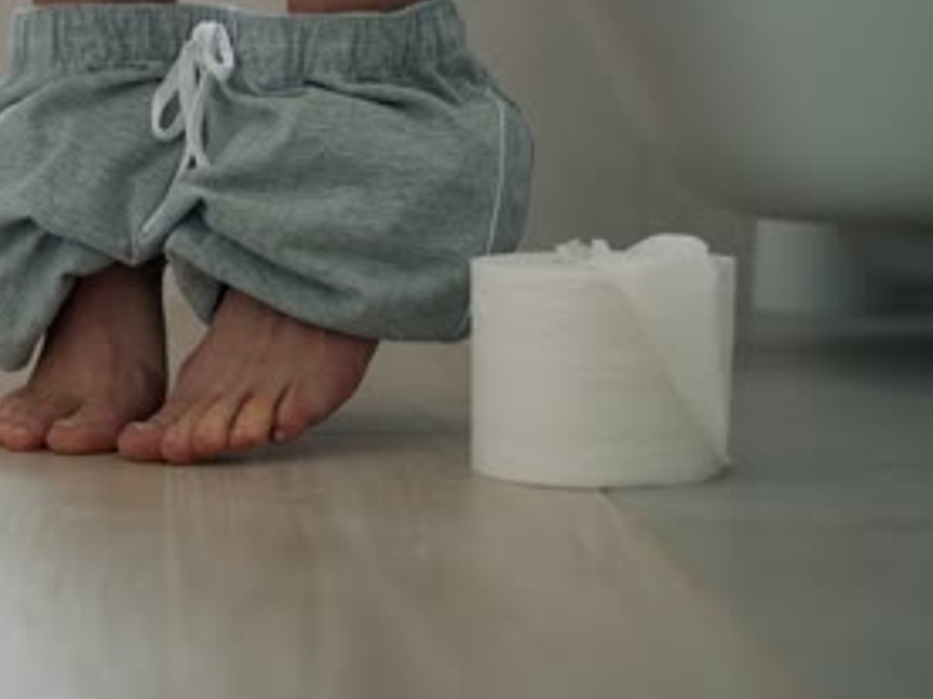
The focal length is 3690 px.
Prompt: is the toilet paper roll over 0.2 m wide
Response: no

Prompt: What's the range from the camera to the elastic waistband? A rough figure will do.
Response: 1.8 m

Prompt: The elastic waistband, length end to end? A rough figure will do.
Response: 0.2 m

